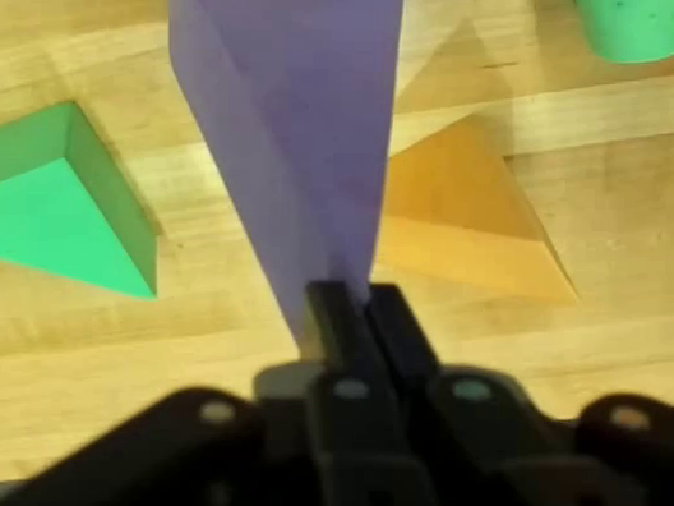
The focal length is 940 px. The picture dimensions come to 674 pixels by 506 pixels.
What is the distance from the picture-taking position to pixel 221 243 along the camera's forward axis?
1.249ft

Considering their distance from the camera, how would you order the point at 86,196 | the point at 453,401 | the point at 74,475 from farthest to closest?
the point at 86,196 > the point at 453,401 > the point at 74,475

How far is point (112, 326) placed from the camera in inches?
15.94

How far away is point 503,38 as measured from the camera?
337mm

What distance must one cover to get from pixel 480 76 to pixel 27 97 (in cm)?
16.2

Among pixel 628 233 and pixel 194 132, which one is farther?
pixel 628 233

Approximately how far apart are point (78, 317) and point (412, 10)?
7.54 inches

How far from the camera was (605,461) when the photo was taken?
12.1cm

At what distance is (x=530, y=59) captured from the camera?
344 mm

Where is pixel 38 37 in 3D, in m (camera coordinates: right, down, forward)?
(-0.101, -0.073, 0.306)

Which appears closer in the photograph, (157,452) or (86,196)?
(157,452)

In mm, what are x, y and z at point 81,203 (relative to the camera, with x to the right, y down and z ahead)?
(-87, -17, 310)

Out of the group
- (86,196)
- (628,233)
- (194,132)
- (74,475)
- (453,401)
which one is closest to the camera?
(74,475)

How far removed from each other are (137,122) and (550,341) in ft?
0.733

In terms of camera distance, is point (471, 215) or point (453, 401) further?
point (471, 215)

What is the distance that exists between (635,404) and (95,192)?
0.227 m

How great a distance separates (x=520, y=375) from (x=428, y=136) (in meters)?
0.156

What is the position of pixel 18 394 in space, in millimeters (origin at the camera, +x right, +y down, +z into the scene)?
(-150, 67, 427)

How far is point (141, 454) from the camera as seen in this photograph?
10.7cm

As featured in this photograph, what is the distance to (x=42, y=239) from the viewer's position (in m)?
0.318

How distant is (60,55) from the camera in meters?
0.312

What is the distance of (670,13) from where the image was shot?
0.974ft

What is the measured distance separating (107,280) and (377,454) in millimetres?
244
